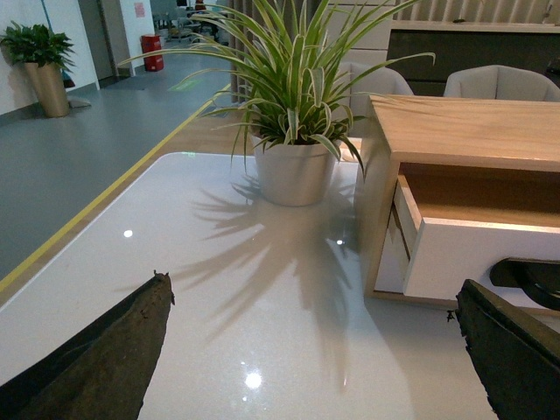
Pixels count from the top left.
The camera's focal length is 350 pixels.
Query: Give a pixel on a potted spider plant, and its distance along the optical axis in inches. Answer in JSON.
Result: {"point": [293, 167], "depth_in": 24.1}
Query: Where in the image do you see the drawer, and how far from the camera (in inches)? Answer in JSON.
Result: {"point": [472, 254], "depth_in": 11.0}
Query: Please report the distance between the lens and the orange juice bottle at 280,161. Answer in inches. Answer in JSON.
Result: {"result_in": null}
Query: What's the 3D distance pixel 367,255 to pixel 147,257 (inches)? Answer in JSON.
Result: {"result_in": 13.0}
